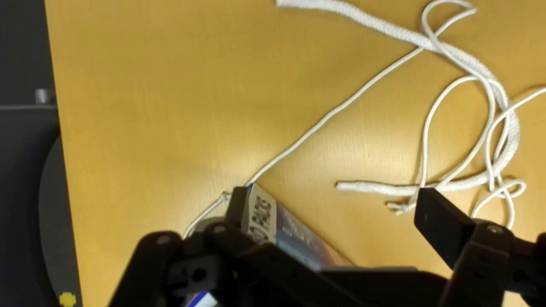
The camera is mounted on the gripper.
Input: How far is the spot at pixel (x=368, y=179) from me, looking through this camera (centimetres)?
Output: 45.4 centimetres
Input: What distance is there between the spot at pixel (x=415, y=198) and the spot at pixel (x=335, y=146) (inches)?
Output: 5.3 inches
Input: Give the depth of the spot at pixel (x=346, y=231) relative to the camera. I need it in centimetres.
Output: 46.7 centimetres
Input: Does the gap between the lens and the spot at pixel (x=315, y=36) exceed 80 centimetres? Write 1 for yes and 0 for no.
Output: 0
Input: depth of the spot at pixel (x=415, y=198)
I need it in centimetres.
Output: 44.5 centimetres
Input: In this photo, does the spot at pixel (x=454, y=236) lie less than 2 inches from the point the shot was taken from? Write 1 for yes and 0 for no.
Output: 0
